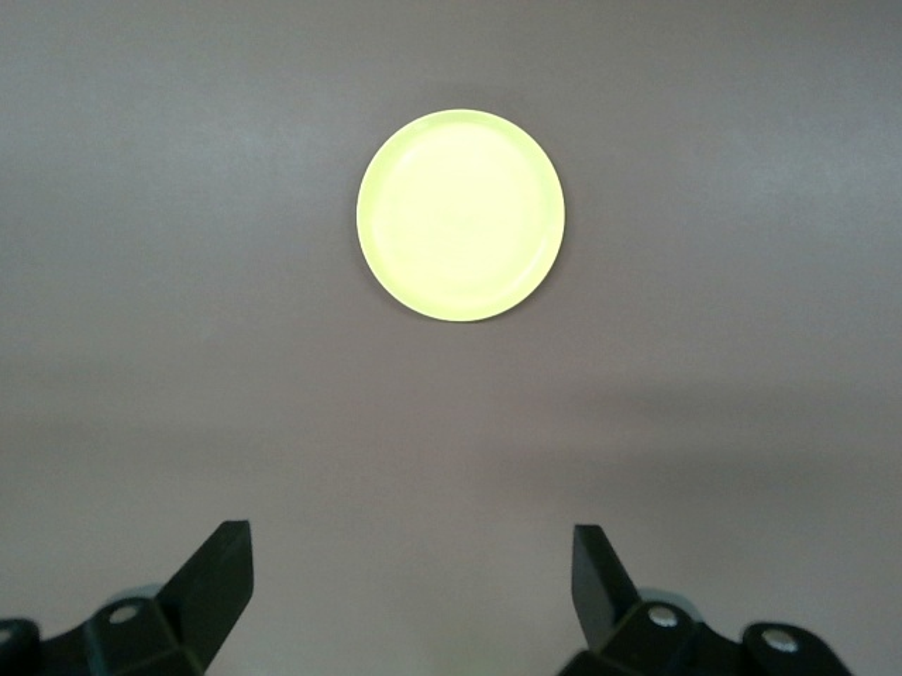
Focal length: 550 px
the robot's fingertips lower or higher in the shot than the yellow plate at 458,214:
lower
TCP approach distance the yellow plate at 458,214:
0.349 m
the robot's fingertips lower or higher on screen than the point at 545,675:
higher
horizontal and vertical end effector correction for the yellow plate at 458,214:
right by 0.018 m, up by 0.134 m
